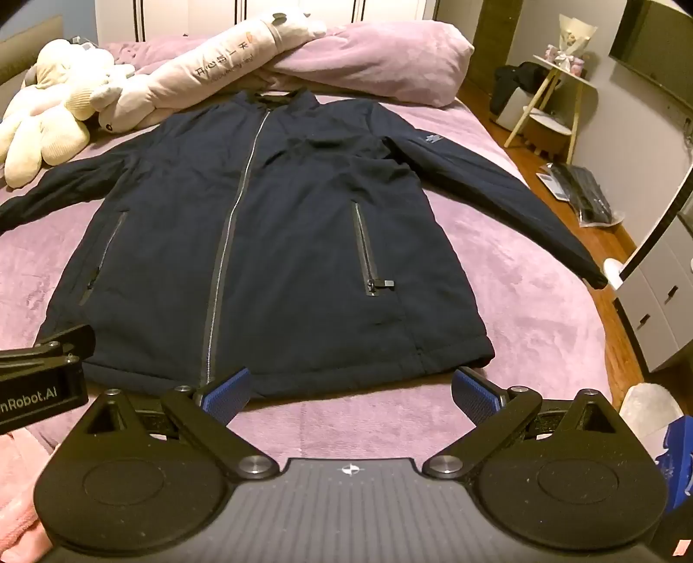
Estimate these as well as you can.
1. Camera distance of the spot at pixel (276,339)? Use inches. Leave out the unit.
10.3
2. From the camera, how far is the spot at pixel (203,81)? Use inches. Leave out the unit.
23.1
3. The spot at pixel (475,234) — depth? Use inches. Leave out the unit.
16.4
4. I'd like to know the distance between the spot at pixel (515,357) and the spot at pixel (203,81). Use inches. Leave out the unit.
32.5
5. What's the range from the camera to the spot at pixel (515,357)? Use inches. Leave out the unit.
11.7
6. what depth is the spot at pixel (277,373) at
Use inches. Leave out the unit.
9.8
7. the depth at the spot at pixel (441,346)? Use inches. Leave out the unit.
10.6
